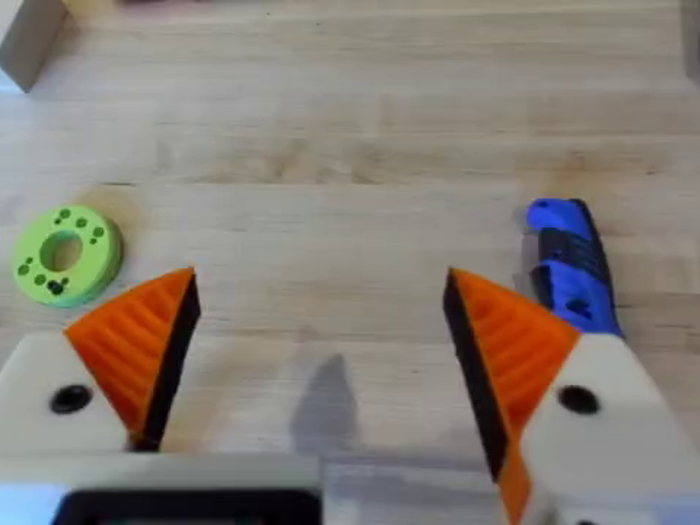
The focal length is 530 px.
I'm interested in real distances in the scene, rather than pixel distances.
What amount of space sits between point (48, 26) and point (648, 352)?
2.037 ft

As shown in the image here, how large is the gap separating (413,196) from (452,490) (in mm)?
229

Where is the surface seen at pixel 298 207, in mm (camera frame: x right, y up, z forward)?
(-45, 47, 457)

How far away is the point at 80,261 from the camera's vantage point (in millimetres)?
428

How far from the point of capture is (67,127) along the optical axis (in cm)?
49.7

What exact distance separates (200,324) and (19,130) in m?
0.280

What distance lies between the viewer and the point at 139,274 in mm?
444

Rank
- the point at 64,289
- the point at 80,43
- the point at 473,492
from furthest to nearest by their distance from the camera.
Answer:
the point at 80,43, the point at 64,289, the point at 473,492

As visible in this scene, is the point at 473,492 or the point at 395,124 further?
the point at 395,124

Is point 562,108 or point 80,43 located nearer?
point 562,108

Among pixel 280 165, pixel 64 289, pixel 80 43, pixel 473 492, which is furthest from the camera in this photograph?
pixel 80 43

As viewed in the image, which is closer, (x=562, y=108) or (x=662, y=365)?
(x=662, y=365)

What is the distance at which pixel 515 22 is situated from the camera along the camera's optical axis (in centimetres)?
51.1

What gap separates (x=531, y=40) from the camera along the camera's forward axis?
504 millimetres

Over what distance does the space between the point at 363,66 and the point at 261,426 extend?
0.336m

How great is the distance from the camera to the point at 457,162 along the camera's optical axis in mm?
465

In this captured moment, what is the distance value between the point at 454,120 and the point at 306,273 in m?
0.191

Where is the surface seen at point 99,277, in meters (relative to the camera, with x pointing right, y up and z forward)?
(-0.206, -0.013, 0.427)

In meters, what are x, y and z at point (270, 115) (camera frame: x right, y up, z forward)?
(-0.074, 0.137, 0.490)

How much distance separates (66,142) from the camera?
491 mm

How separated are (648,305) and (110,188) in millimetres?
457

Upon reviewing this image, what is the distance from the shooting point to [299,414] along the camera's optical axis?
1.316 ft

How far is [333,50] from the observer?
512 mm
